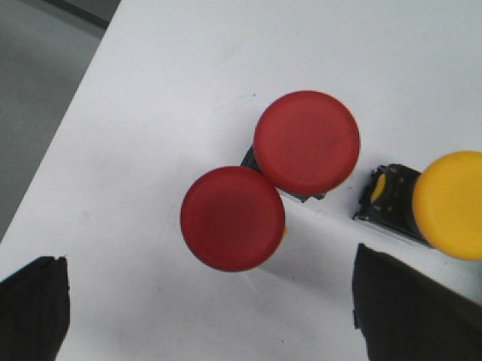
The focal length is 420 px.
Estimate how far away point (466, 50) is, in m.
0.229
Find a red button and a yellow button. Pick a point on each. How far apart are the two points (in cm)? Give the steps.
Red button: at (232, 212), depth ~ 15.4 cm
Yellow button: at (446, 200), depth ~ 15.1 cm
Difference across the image ~ 7.6 cm
Depth difference = 15.4 - 15.1 = 0.3 cm
Straight-line distance = sqrt(difference across the image**2 + depth difference**2) = sqrt(7.6**2 + 0.3**2) = 7.6 cm
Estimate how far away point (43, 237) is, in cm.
23.1
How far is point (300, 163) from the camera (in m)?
0.154
